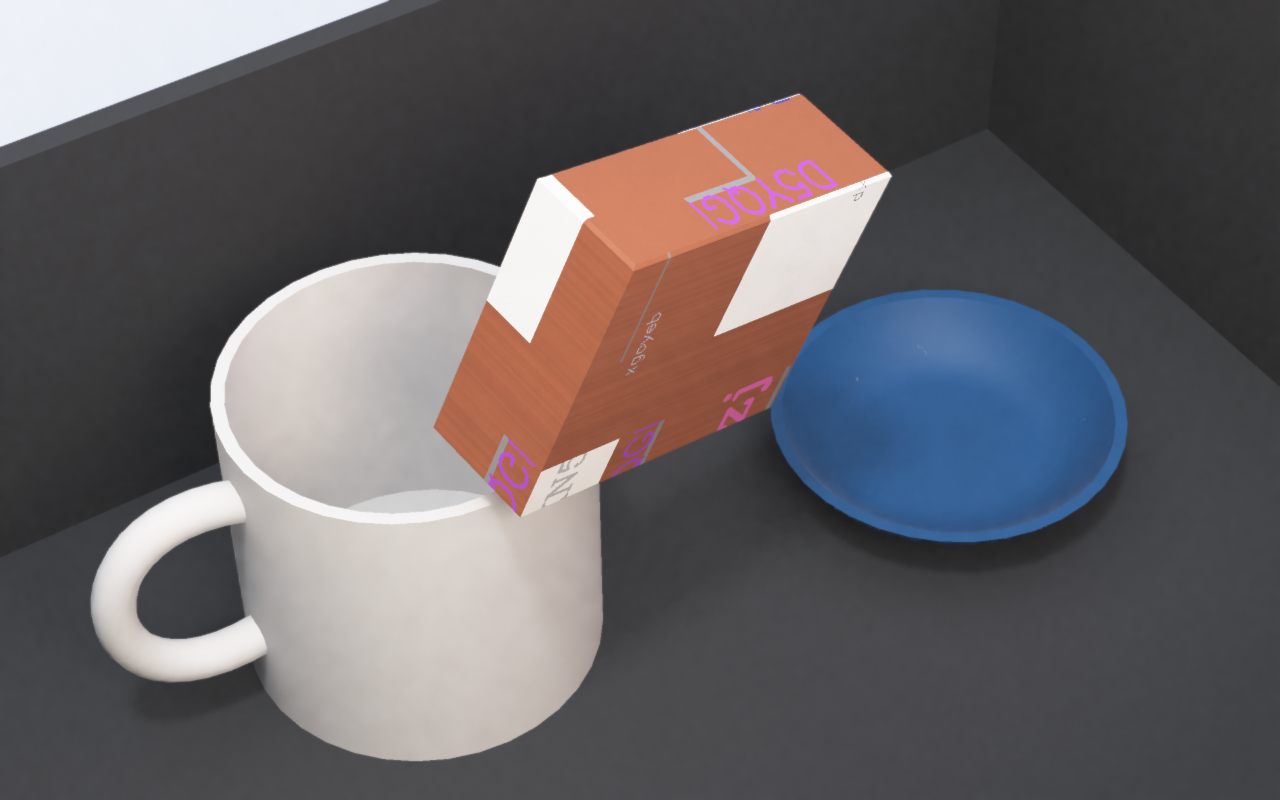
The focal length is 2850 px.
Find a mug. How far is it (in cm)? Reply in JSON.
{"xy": [366, 588], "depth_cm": 62.0}
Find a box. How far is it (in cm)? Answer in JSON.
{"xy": [656, 298], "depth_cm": 56.5}
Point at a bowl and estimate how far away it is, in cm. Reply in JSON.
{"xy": [950, 417], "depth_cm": 73.4}
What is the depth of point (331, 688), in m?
0.650
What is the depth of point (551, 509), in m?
0.624
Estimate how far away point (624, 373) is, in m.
0.579
